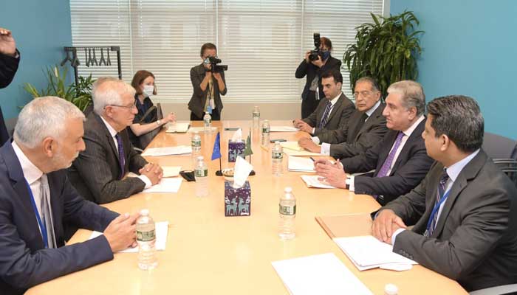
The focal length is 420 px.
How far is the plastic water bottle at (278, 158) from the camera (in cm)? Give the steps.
Edges: (277, 141), (277, 175)
True size ≈ 22.4 cm
Size in pixels = 175 - 141 = 34 px
Distance from the camera = focal length × true size / size in pixels = 420 × 22.4 / 34 = 276.7 cm
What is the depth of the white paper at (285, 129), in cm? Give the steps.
Edges: (270, 129), (297, 129)
True size ≈ 29.7 cm
Size in pixels = 297 - 270 = 27 px
Distance from the camera = focal length × true size / size in pixels = 420 × 29.7 / 27 = 462.0 cm
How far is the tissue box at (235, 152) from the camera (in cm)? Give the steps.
Edges: (231, 139), (231, 162)
True size ≈ 16.6 cm
Size in pixels = 162 - 139 = 23 px
Distance from the camera = focal length × true size / size in pixels = 420 × 16.6 / 23 = 303.1 cm
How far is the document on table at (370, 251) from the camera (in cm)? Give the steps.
Edges: (333, 239), (417, 264)
True size ≈ 33.1 cm
Size in pixels = √((417 - 333)² + (264 - 239)²) = 88 px
Distance from the camera = focal length × true size / size in pixels = 420 × 33.1 / 88 = 158.0 cm
